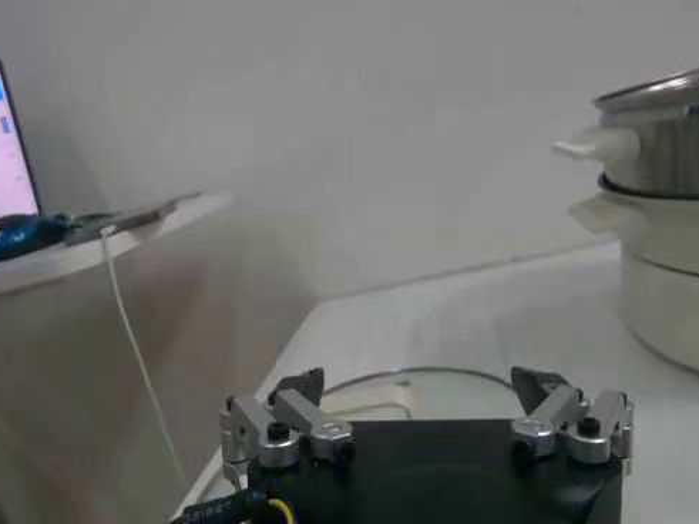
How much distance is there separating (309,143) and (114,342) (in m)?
0.53

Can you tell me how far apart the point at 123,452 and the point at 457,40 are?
976 mm

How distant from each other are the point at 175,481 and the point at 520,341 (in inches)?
32.19

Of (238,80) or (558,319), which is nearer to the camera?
(558,319)

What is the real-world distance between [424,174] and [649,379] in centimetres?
42.9

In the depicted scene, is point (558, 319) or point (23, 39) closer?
point (558, 319)

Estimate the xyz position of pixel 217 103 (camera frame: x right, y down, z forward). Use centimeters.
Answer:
(-19.8, -24.0, 73.3)

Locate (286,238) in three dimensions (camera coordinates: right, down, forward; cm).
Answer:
(-9.9, -3.8, 77.1)

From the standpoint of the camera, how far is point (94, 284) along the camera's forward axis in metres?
0.88

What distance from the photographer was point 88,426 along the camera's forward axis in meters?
0.98

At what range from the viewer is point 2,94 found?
2.423ft

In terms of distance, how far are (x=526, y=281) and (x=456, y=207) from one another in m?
0.16

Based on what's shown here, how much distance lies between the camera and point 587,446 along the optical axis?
142 millimetres

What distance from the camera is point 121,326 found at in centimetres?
89.0

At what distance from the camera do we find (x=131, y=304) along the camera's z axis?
86.8cm

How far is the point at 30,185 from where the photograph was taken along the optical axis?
73.4cm

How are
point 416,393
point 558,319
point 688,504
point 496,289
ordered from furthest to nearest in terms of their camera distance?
point 496,289 > point 558,319 > point 416,393 > point 688,504

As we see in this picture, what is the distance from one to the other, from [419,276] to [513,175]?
209 mm

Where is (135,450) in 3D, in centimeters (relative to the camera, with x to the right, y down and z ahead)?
(-42.6, 37.9, 97.1)

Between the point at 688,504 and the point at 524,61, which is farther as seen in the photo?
the point at 524,61

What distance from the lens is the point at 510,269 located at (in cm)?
66.6

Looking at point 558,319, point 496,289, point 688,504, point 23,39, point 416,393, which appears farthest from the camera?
point 23,39

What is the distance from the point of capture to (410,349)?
524mm
